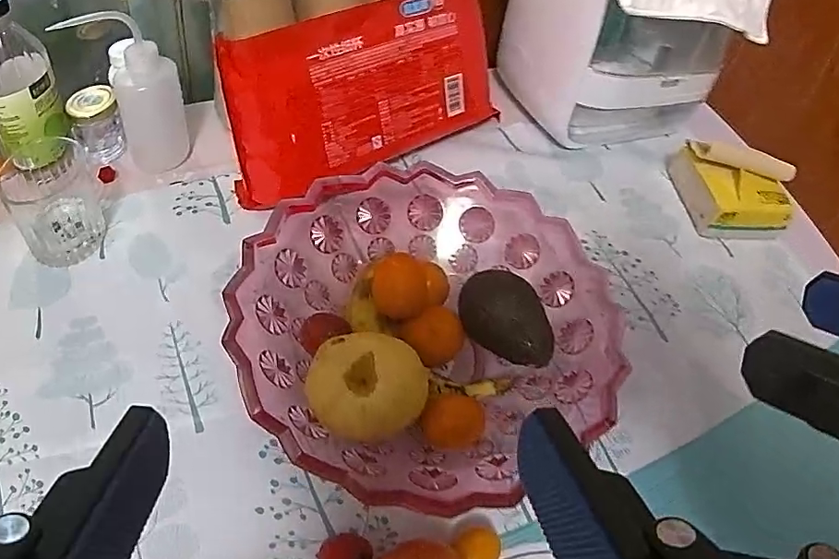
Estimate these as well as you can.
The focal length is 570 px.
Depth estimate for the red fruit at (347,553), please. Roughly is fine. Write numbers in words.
thirty-one centimetres

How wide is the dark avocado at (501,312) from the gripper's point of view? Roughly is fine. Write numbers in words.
six centimetres

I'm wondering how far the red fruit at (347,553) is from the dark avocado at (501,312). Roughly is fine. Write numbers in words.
nineteen centimetres

